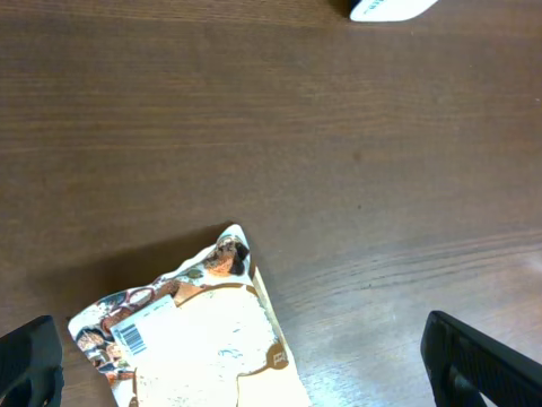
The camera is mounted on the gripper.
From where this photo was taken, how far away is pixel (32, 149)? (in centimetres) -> 25.9 cm
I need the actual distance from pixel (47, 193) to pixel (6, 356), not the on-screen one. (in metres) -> 0.229 m
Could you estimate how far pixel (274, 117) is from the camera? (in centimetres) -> 34.1 cm
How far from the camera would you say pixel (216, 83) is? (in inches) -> 12.5 in
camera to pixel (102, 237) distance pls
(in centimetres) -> 28.1 cm
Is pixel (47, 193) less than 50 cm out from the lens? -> yep
